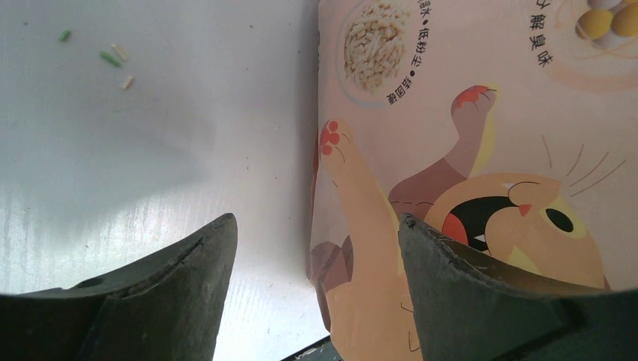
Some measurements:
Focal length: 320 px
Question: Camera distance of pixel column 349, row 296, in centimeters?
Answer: 17.7cm.

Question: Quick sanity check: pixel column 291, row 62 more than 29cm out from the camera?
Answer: Nope.

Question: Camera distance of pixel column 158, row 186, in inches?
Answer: 5.9in.

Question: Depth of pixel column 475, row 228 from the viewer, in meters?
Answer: 0.122m.

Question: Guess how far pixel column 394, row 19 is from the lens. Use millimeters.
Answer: 137mm.

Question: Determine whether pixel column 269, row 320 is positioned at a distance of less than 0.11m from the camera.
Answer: Nope.

